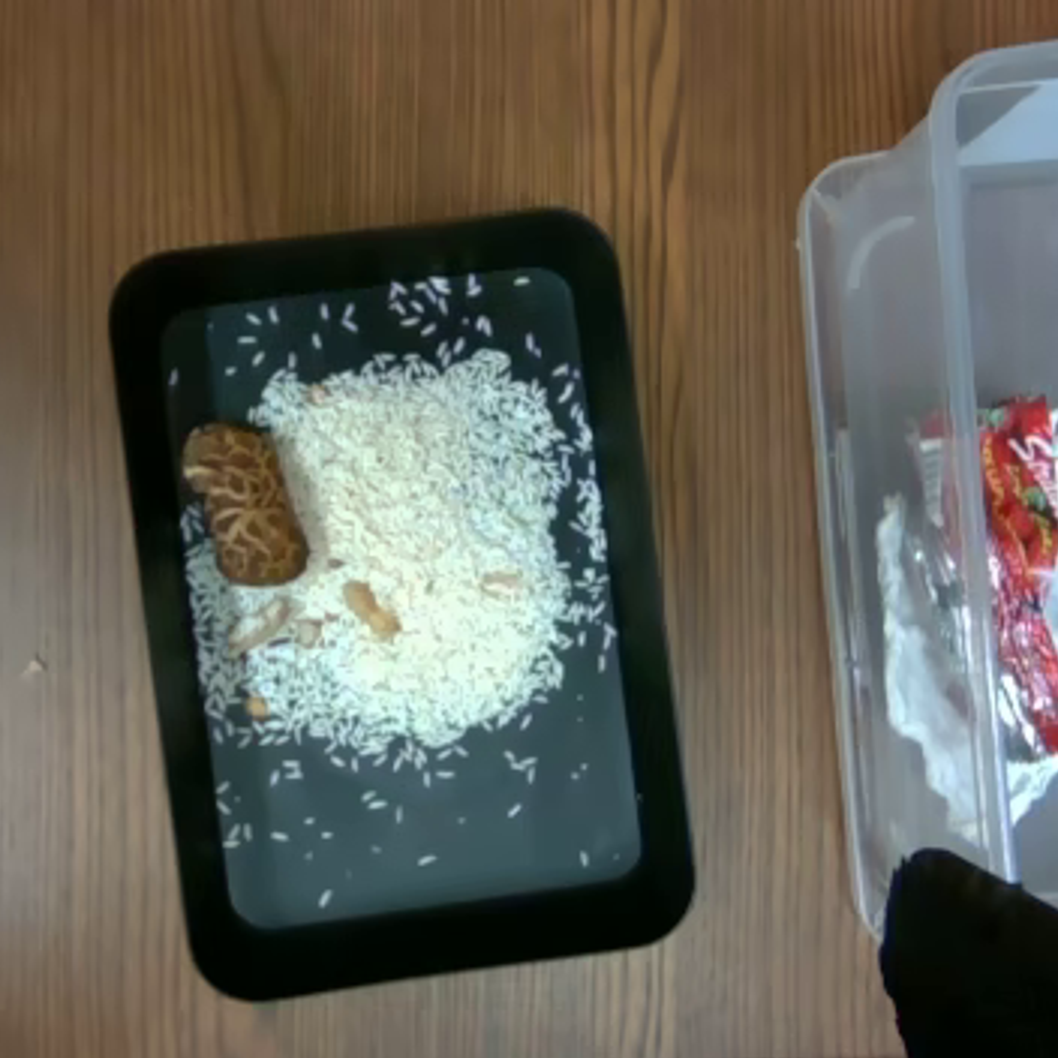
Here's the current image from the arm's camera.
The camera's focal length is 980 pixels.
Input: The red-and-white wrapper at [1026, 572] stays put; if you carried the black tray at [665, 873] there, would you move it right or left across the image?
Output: Right
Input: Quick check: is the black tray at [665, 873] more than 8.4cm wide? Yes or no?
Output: Yes
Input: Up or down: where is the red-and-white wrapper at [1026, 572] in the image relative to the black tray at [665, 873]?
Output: Up
